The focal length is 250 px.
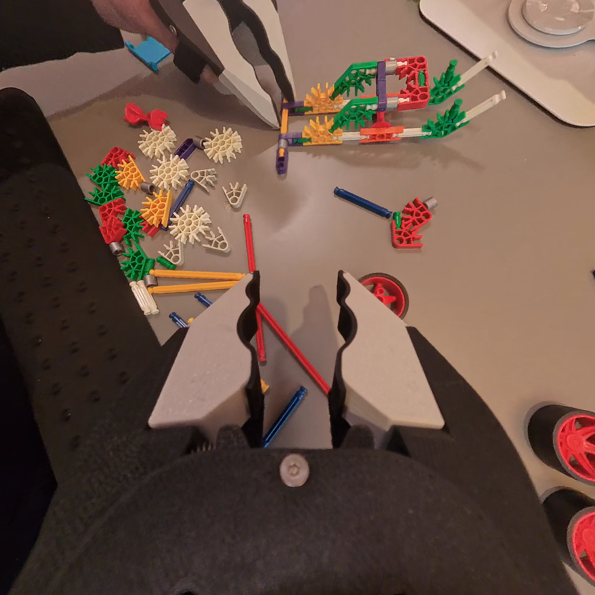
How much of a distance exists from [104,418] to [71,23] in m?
0.35

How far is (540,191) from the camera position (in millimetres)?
215

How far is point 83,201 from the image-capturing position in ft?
0.79

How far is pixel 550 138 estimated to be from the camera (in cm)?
22.5

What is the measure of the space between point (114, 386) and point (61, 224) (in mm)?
155

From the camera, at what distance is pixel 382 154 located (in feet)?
0.77

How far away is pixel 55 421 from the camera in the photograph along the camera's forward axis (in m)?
0.18

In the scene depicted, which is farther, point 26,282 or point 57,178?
point 57,178

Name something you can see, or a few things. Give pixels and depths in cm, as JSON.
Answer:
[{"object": "blue rod", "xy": [363, 203], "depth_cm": 22.0}, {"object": "white board", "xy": [515, 55], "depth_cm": 24.3}]

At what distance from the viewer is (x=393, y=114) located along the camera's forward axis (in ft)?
0.80

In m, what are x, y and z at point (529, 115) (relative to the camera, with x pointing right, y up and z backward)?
(0.215, 0.169, -0.232)

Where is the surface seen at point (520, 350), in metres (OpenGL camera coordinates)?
(0.168, -0.040, -0.188)

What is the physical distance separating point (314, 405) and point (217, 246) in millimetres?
159

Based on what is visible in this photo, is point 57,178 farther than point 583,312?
Yes

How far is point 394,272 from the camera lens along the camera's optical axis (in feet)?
0.69

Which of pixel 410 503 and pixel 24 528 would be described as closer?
pixel 410 503

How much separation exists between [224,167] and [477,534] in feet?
0.93

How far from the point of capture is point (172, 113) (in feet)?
0.87
